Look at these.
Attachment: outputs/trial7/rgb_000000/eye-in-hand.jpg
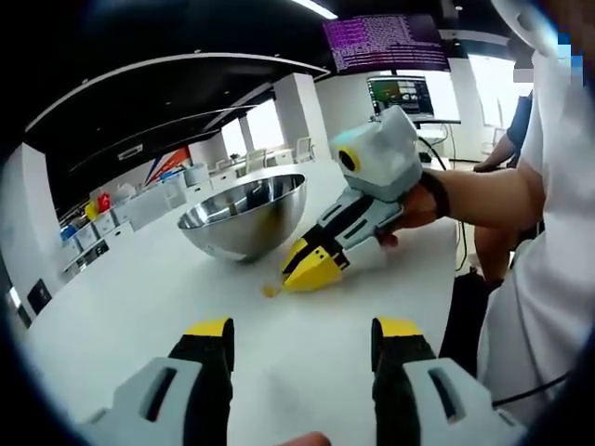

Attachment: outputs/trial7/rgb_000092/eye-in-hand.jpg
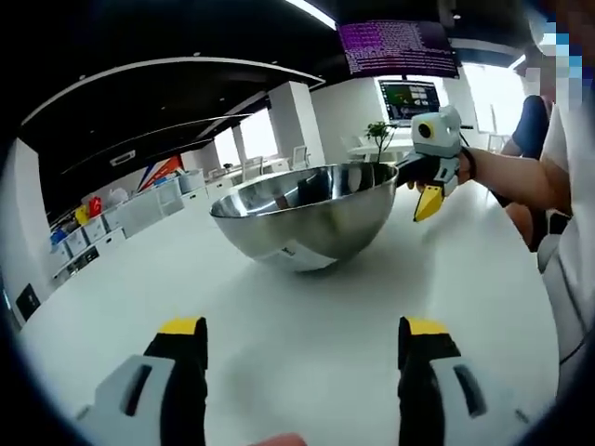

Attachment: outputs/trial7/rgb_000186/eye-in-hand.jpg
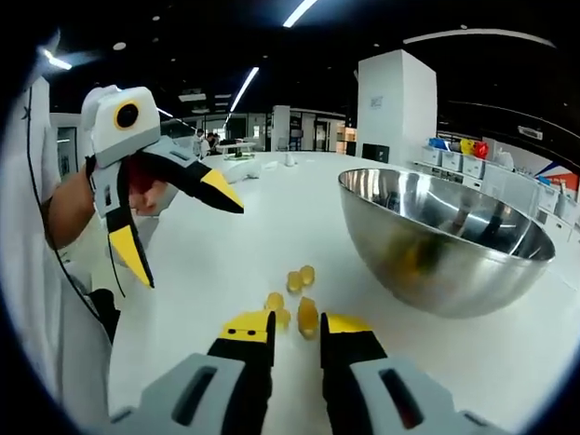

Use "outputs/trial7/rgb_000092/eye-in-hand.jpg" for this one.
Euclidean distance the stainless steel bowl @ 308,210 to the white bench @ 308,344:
0.09 meters
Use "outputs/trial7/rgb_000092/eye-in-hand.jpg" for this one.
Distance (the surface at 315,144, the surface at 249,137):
2.16 meters
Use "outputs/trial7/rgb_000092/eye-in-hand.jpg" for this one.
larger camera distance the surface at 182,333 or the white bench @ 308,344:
the white bench @ 308,344
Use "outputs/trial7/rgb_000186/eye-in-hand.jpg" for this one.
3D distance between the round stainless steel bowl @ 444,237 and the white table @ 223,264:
0.18 meters
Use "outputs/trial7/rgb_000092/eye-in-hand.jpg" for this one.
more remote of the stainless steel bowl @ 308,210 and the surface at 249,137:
the surface at 249,137
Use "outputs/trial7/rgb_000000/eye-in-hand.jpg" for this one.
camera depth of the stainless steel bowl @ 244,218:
0.19 meters
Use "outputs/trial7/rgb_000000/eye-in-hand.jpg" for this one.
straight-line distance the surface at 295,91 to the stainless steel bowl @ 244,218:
4.44 meters
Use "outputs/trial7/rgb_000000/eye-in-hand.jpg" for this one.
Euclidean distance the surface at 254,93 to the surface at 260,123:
0.99 meters
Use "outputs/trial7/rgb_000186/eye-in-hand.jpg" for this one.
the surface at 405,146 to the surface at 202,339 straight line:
2.86 meters
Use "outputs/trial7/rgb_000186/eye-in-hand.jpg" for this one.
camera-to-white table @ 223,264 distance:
0.19 meters
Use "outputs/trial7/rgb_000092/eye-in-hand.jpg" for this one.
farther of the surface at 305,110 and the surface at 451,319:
the surface at 305,110
